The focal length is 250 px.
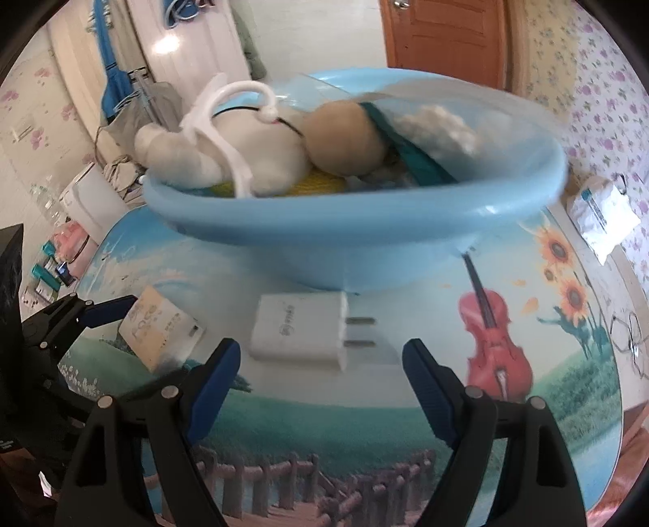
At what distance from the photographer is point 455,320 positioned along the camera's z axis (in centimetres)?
12.7

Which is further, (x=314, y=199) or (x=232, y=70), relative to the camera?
(x=232, y=70)

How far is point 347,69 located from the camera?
0.630 ft

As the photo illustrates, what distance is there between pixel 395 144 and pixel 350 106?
0.031m

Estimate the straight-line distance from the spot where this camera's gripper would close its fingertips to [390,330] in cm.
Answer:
3.7

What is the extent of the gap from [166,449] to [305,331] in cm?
8.5

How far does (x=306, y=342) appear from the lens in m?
0.116

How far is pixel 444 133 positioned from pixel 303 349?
4.30 inches

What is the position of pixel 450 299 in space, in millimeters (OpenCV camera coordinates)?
(78, 16, 135)

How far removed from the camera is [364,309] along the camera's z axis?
0.467 ft

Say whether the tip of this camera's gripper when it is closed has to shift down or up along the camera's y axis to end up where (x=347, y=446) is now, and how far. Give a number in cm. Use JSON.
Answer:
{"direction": "down", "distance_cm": 4.7}

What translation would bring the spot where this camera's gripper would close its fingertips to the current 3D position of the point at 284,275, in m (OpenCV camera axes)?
(-0.025, -0.035, 0.033)

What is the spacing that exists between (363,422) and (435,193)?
0.106 m

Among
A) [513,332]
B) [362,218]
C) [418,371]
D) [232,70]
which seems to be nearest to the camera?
[362,218]

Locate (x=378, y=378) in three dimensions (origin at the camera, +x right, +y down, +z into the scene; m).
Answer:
(0.029, 0.054, 0.117)

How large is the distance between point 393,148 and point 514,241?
0.416 ft

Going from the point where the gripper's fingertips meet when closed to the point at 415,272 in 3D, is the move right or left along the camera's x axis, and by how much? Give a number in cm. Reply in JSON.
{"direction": "right", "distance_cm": 4.6}

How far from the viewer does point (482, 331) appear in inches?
4.68

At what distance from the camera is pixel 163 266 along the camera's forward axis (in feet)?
0.656

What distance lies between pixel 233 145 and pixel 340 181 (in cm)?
6.2

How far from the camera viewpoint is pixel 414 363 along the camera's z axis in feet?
0.319

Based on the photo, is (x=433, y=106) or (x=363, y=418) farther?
(x=363, y=418)

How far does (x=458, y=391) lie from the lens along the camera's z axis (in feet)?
0.230

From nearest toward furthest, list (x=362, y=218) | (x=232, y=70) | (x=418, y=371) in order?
(x=362, y=218), (x=418, y=371), (x=232, y=70)

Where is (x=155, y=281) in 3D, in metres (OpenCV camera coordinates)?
(-0.152, 0.007, 0.191)

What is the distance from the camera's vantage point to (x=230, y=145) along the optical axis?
0.104 metres

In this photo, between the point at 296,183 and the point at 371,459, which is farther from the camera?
the point at 296,183
